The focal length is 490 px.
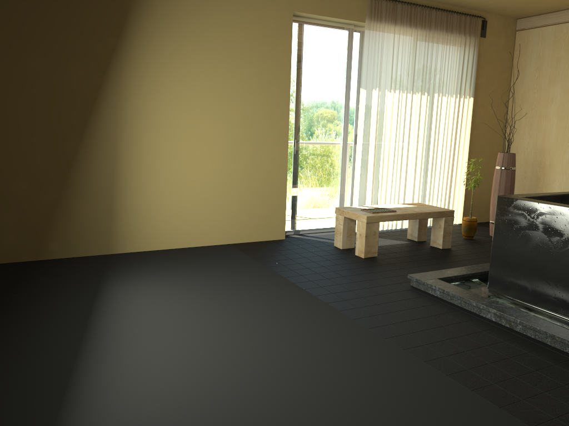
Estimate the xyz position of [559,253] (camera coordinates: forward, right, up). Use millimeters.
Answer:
(3141, 1755, -308)

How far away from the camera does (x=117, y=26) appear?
4.15 meters

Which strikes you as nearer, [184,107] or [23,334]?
[23,334]

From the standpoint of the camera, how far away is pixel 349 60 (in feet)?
17.9

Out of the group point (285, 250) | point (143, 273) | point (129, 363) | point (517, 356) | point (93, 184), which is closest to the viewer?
point (129, 363)

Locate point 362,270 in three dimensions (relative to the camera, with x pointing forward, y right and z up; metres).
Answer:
(4.17, 0.66, -0.55)

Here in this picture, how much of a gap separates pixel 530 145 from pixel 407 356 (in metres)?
4.68

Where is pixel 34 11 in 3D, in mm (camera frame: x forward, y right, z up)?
(3853, -1953, 1516)

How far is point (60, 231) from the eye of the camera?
13.8 feet

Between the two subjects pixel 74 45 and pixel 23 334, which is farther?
pixel 74 45

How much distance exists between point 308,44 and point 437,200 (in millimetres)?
2519

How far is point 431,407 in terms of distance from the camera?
214 centimetres

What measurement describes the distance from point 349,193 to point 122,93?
2782 millimetres

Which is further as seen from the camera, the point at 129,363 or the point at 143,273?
the point at 143,273

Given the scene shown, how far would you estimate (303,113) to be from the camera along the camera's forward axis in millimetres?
5299

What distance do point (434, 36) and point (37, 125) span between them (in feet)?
14.1

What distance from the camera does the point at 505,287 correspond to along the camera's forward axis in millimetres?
3511

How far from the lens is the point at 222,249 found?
473cm

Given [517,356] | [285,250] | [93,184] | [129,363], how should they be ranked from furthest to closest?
[285,250] → [93,184] → [517,356] → [129,363]

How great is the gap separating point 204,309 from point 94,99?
84.4 inches

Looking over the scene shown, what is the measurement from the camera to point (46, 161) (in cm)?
406

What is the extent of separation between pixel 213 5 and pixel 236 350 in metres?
3.23

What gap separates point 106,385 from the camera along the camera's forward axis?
2227mm
